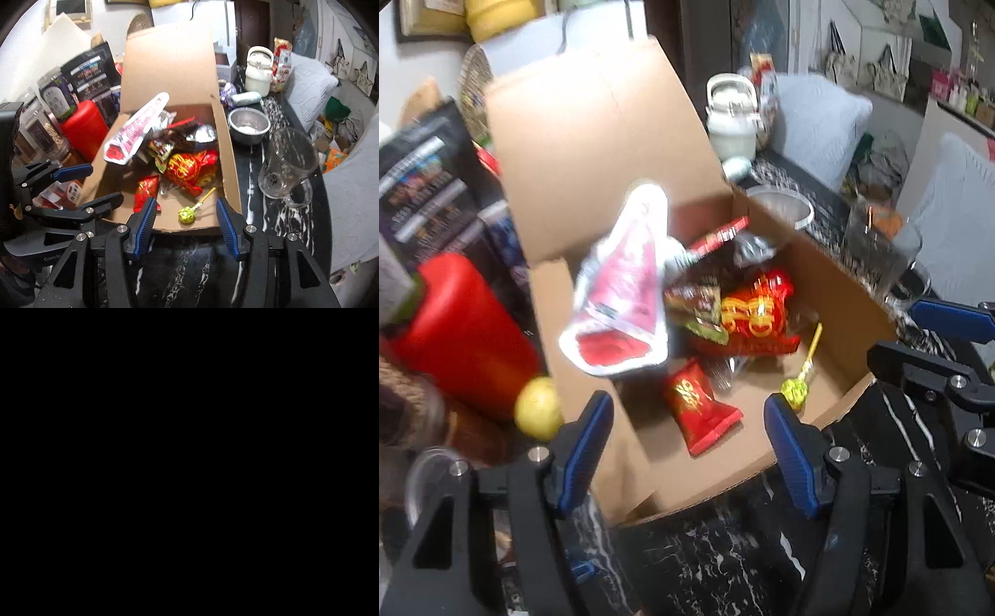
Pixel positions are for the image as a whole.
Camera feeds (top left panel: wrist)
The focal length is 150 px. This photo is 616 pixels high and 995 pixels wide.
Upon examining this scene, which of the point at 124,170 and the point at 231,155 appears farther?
the point at 124,170

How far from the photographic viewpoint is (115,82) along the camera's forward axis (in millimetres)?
302

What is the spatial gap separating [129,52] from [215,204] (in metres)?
0.417

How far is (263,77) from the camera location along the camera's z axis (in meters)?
0.387

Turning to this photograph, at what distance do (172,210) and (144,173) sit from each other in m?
0.104

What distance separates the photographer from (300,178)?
0.160 m

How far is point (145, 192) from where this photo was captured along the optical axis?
9.55 inches

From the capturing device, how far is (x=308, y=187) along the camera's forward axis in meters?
0.154

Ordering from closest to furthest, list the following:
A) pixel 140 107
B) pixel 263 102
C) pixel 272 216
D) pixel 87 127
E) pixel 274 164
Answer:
pixel 274 164 < pixel 272 216 < pixel 87 127 < pixel 140 107 < pixel 263 102

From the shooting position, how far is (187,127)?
240mm

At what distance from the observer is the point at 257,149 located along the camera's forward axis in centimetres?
31.4

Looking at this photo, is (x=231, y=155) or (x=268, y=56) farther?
(x=268, y=56)

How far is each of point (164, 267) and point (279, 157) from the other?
0.239 meters

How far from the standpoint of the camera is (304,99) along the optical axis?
39.4cm

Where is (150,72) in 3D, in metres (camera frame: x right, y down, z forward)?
(-0.084, -0.208, 0.286)

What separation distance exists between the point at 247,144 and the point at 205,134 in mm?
127

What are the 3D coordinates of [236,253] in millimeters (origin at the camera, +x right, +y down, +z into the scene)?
(26, 48, 62)

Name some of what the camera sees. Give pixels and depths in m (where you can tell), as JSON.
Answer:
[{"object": "glass mug", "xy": [289, 165]}, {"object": "lollipop", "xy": [187, 214], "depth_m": 0.215}]
